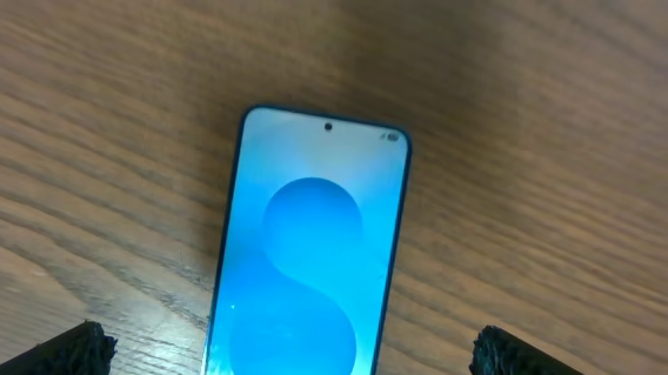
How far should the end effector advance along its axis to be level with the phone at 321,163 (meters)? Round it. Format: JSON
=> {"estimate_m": 0.07}
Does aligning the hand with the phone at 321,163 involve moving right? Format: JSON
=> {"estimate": true}
